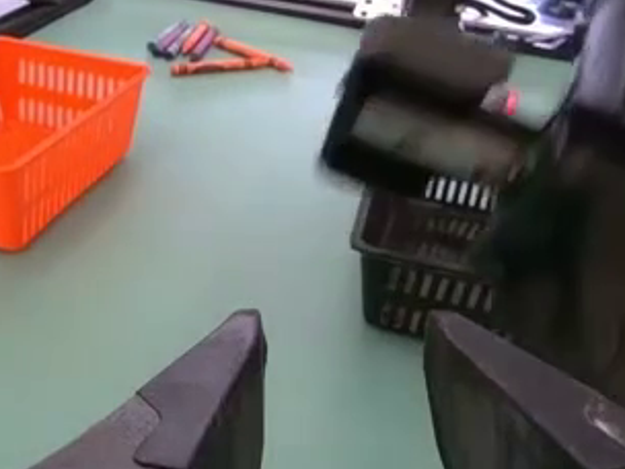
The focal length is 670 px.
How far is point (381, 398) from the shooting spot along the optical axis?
0.319 metres

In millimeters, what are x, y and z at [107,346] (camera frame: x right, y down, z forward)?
(-101, 55, 325)

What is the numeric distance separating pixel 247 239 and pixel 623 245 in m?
0.285

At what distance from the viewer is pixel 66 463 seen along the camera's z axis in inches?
2.35

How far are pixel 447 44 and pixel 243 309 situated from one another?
9.02 inches

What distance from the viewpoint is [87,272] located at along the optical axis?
14.51 inches

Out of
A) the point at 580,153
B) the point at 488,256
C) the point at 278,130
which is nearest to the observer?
the point at 580,153

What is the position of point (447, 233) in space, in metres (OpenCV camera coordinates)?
(0.085, -0.001, 0.428)

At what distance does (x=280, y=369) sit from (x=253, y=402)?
9.55 inches

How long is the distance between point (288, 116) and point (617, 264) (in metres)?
0.438

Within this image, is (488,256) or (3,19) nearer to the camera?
(488,256)

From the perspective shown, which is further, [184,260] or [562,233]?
[184,260]

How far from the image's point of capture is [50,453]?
0.265 m

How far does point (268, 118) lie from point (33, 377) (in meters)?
0.322

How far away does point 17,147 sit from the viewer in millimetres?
444

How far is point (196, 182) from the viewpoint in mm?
461

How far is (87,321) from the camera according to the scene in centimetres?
33.8

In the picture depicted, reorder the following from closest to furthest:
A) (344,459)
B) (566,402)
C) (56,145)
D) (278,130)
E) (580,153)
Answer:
(566,402), (580,153), (344,459), (56,145), (278,130)

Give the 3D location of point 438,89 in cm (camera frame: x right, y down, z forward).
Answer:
(3.0, -3.5, 16.0)

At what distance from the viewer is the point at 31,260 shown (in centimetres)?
36.8

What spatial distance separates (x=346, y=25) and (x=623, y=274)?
697 mm

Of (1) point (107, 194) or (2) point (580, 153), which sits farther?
(1) point (107, 194)

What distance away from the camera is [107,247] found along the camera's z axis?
15.25 inches
